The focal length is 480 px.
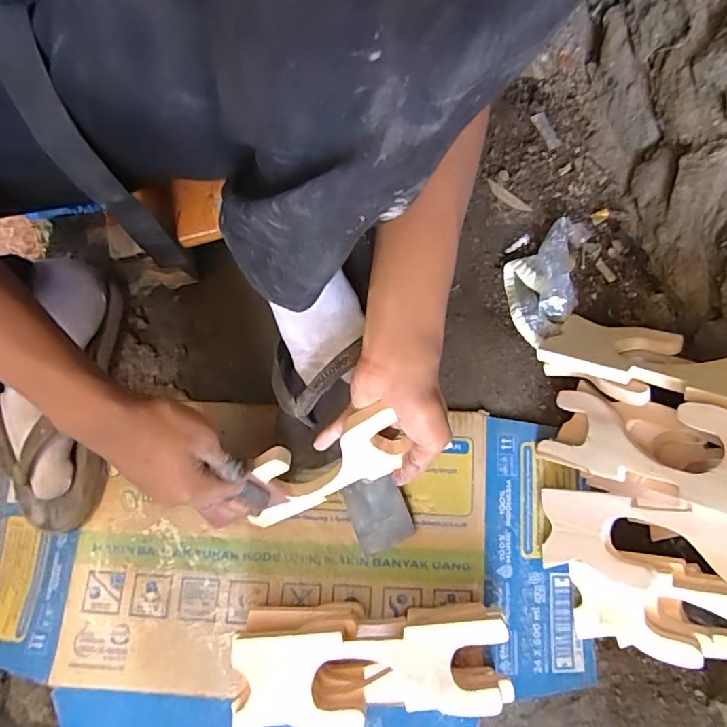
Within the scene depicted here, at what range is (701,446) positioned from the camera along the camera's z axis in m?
0.401

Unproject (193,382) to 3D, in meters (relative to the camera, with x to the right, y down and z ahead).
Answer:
(-0.175, 0.020, 0.536)

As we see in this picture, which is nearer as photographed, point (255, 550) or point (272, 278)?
point (272, 278)

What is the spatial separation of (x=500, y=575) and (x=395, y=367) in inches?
10.45

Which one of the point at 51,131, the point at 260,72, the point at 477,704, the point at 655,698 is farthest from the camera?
the point at 655,698

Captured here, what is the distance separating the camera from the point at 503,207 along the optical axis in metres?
0.533

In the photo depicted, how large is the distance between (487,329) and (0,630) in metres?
0.568

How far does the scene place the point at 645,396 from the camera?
406 millimetres

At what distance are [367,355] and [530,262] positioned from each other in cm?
27.1

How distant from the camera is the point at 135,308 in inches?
22.11

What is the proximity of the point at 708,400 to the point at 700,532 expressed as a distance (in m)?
0.102

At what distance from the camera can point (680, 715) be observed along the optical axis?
433 millimetres

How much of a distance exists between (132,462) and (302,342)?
17.8 centimetres

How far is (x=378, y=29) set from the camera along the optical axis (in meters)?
0.120

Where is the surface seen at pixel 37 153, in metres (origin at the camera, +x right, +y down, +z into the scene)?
(-0.215, -0.142, 0.347)

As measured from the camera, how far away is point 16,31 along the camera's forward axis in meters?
0.285

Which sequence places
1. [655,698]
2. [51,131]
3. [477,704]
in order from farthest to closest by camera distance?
[655,698], [477,704], [51,131]

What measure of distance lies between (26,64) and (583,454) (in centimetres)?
48.9

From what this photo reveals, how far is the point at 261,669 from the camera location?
420mm

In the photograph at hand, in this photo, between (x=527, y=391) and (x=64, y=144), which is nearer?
(x=64, y=144)

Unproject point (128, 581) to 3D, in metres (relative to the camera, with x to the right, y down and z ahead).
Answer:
(-0.223, 0.211, 0.505)

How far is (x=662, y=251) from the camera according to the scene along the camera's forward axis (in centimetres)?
48.4

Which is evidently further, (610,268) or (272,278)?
(610,268)
